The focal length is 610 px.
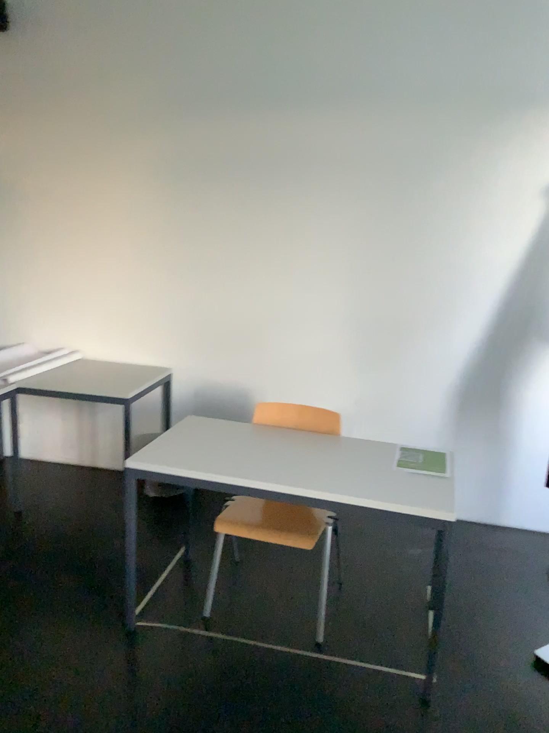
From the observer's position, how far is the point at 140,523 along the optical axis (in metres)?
3.09

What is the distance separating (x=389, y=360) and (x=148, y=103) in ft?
6.50

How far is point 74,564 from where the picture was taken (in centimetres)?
287

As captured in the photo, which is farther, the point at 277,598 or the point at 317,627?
the point at 277,598

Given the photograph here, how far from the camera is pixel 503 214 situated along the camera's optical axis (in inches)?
124

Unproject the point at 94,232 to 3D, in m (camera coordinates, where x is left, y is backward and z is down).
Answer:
(1.08, -3.65, -0.76)

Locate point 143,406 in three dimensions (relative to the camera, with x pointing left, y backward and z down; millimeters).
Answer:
(798, -3719, 294)

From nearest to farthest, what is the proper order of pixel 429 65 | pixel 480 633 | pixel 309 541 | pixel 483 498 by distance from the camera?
pixel 309 541, pixel 480 633, pixel 429 65, pixel 483 498

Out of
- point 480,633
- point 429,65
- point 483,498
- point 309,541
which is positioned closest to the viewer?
point 309,541

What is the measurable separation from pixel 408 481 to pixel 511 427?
1.36m

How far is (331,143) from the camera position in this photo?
3.25 meters

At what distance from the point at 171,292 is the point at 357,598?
6.51 ft

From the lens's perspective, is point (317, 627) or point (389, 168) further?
point (389, 168)

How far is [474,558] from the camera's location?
3.11m

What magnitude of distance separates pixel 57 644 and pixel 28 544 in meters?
0.81

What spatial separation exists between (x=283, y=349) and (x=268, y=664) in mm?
1741

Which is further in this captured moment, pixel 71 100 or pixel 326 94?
pixel 71 100

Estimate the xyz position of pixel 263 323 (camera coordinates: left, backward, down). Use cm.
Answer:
(6, -354, -20)

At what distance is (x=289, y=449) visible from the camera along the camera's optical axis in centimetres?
252

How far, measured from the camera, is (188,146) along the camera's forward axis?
3418mm

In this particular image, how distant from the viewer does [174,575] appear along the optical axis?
2.81 meters

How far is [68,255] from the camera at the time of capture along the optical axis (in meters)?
3.72

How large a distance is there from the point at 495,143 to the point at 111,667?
2.93 metres
